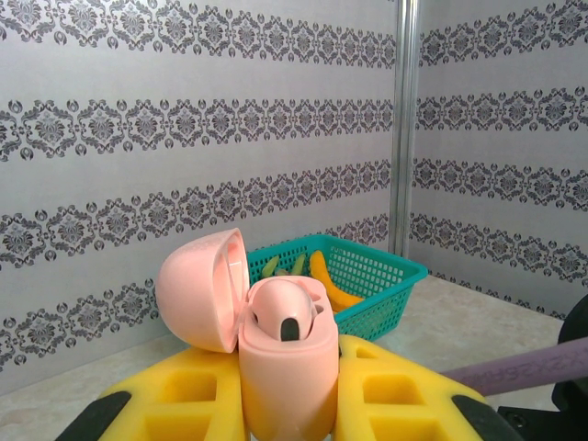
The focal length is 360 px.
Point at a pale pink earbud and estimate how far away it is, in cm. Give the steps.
Location: (282, 307)
Edges: (255, 295), (311, 325)
Apparent size = √((311 − 255)² + (325 − 295)²) = 64 px
Physical size ≈ 1.3 cm
Distance = focal length × physical size / apparent size = 360 × 1.3 / 64 = 7.3 cm
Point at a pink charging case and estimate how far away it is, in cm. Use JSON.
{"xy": [209, 307], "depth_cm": 6.5}
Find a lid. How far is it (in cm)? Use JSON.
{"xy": [203, 279], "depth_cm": 6.6}
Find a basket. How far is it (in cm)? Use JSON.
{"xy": [378, 276], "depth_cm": 63.2}
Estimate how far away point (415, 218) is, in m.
0.882
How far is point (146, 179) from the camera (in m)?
0.536
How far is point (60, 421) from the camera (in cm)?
43.0
